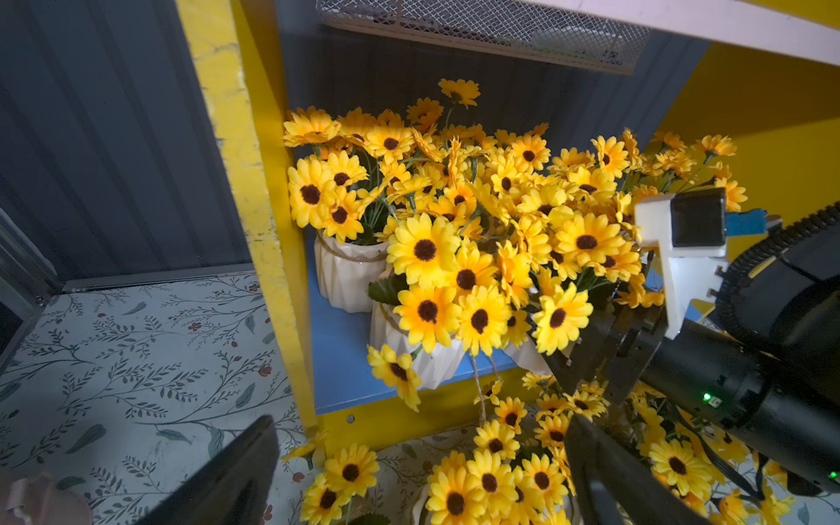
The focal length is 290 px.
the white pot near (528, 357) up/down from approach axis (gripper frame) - down: 11.4 cm
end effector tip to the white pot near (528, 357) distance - 21.4 cm
